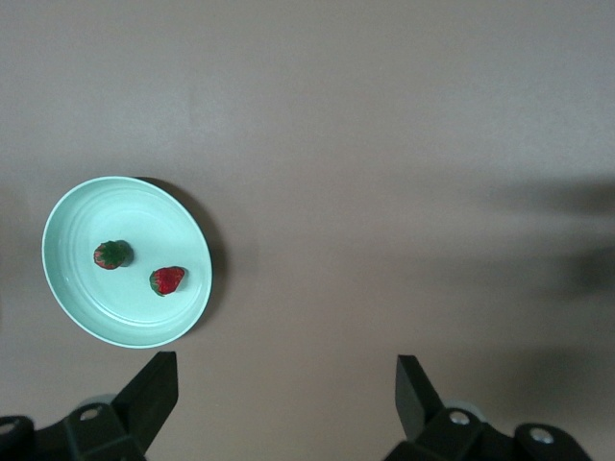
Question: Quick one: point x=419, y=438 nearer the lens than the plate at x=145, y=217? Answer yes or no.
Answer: Yes

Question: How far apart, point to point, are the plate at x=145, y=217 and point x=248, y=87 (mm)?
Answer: 182

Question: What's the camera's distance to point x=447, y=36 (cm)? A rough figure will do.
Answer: 35

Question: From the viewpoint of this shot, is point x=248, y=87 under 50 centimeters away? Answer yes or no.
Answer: Yes

